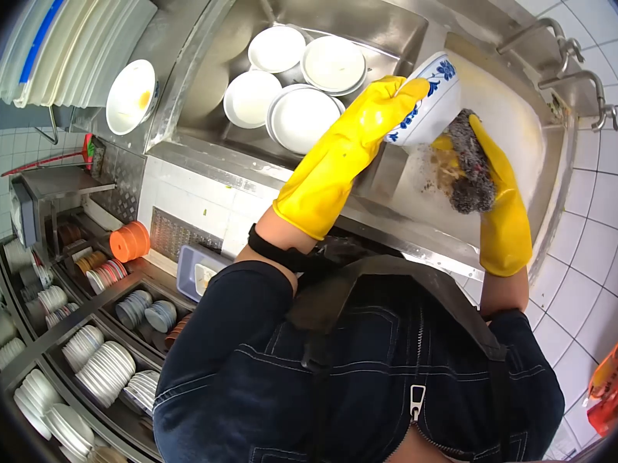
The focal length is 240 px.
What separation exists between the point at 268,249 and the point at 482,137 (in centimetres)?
33.9

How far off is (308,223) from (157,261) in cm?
180.1

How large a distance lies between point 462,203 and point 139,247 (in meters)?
1.912

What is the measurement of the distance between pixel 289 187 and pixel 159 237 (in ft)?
5.540

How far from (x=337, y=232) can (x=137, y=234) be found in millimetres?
1665

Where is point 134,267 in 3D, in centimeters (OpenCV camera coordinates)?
(-142.3, 31.6, 153.9)

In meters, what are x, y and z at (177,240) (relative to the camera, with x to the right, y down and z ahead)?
(-0.945, 0.074, 1.526)

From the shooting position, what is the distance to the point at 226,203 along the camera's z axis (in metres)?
1.399

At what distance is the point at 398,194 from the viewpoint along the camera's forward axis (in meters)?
0.579

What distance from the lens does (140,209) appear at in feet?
4.970

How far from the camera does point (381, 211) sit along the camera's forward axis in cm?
49.1

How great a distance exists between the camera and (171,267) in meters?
1.602

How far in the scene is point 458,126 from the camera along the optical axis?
263 millimetres

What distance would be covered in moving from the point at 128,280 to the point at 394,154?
1817mm

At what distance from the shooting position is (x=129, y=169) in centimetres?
143.4

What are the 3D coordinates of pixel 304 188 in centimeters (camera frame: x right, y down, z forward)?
(-0.6, -4.8, 26.2)

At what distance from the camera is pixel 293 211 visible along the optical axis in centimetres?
26.7

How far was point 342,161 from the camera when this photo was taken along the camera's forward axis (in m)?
0.267
